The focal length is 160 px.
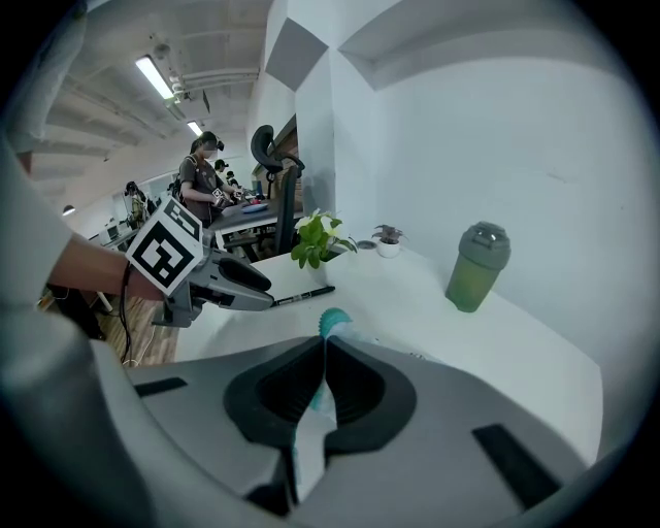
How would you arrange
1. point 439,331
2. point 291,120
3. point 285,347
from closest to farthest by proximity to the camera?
1. point 285,347
2. point 439,331
3. point 291,120

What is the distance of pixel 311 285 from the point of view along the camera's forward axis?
326 mm

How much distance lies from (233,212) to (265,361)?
164.8 cm

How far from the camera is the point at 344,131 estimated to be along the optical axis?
0.459 metres

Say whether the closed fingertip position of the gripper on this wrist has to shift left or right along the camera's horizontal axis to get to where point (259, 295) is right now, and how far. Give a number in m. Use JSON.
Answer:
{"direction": "left", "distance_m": 0.092}

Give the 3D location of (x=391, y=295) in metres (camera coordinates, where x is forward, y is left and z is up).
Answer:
(0.287, -0.119, -0.067)

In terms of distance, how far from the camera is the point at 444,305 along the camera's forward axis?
0.817ft

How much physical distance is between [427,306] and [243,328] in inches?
12.75

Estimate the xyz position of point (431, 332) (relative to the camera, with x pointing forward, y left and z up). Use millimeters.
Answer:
(206, -159, -112)

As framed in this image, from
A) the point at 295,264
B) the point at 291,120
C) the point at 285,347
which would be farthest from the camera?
the point at 291,120

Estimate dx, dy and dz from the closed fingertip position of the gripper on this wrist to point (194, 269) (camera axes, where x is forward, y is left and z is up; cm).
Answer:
(3.9, 14.8, 4.3)

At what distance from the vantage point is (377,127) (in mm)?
484

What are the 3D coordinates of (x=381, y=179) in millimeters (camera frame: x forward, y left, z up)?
(572, -206, 328)

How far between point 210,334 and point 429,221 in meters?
0.629

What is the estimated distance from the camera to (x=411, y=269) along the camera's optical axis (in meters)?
0.359

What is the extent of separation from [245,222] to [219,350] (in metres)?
1.043

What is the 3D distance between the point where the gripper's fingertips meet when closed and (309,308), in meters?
0.166

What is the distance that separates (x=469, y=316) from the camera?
219mm

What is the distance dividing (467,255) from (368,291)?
18.8 centimetres

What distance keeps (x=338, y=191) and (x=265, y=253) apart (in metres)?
2.042

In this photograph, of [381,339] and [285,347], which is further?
[381,339]

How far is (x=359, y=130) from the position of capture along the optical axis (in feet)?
1.554

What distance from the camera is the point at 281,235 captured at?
1.807ft

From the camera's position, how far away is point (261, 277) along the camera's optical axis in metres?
0.238

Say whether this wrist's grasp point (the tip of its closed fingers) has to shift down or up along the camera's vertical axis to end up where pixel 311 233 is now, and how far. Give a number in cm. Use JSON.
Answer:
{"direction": "up", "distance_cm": 9.9}

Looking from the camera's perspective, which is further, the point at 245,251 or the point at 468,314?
the point at 245,251

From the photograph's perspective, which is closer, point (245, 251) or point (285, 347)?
point (285, 347)
